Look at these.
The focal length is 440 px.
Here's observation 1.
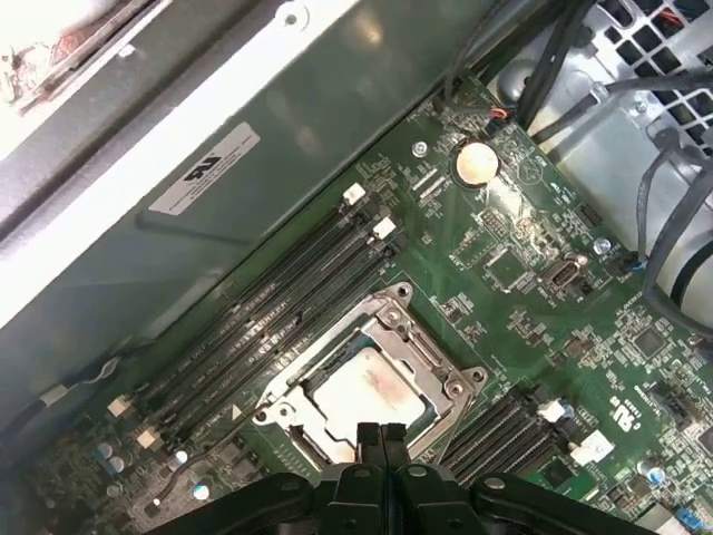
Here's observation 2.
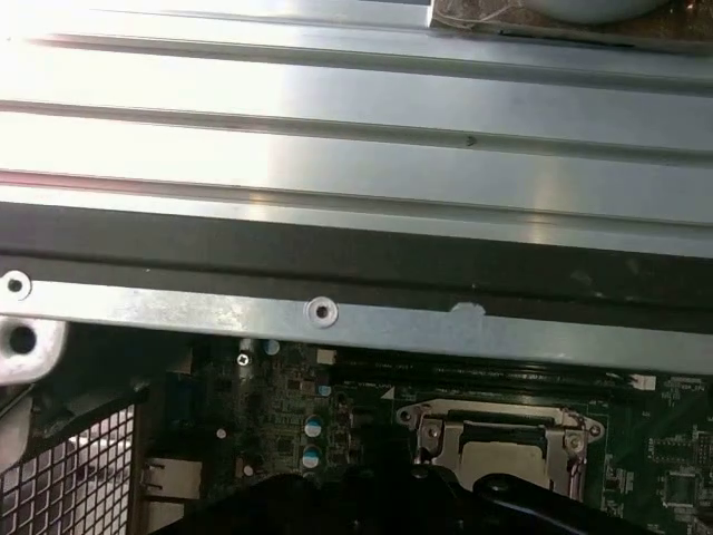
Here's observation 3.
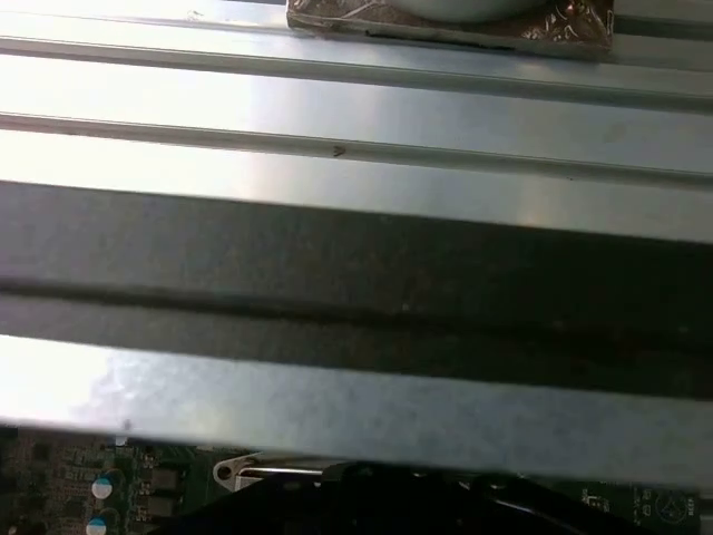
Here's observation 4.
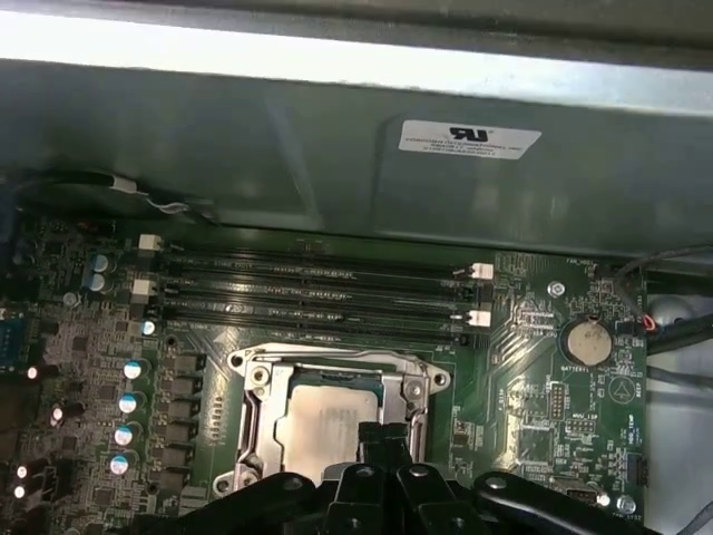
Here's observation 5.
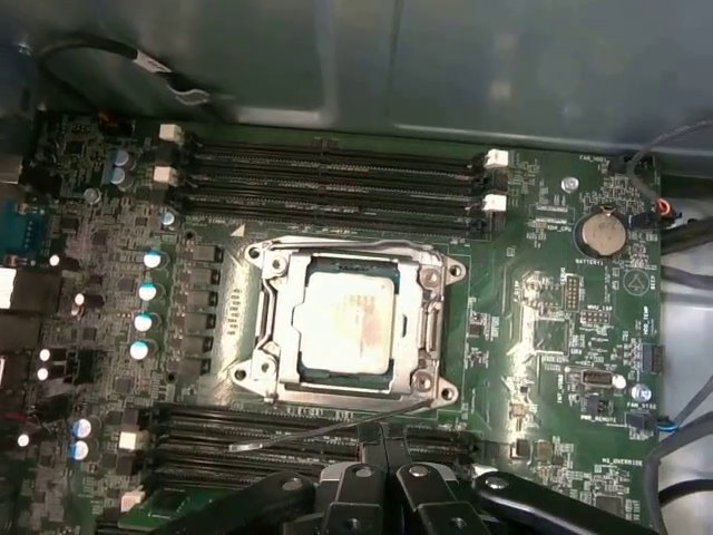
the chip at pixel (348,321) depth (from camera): 20 centimetres
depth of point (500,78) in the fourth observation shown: 6 centimetres
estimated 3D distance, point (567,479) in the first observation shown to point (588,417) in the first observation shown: 4 centimetres
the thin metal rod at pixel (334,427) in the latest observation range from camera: 20 centimetres
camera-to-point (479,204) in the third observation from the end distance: 21 centimetres
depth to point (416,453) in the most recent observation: 19 centimetres
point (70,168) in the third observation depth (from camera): 21 centimetres
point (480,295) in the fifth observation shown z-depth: 20 centimetres
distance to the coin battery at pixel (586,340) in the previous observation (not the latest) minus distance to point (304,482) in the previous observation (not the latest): 9 centimetres
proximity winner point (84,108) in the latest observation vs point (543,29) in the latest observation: point (543,29) in the latest observation
